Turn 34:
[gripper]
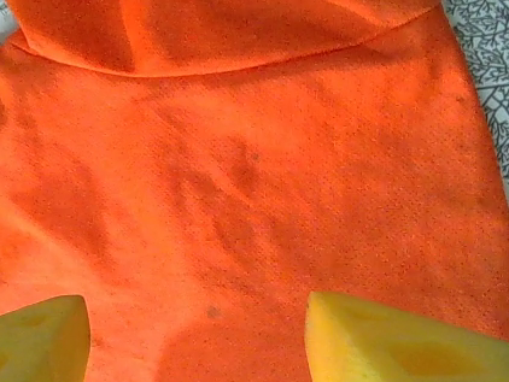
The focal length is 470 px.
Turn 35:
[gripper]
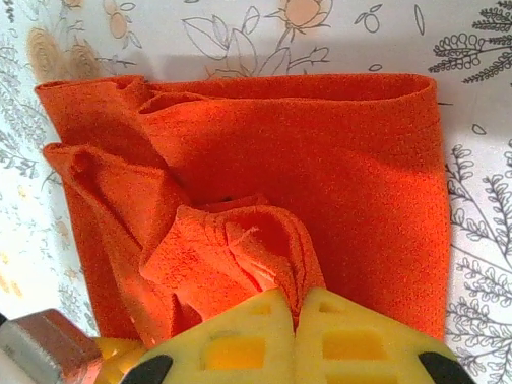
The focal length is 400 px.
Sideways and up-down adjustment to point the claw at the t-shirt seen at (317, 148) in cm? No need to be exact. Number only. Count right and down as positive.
1, -2
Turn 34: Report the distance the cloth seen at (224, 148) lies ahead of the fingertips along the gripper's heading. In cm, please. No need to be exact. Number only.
10
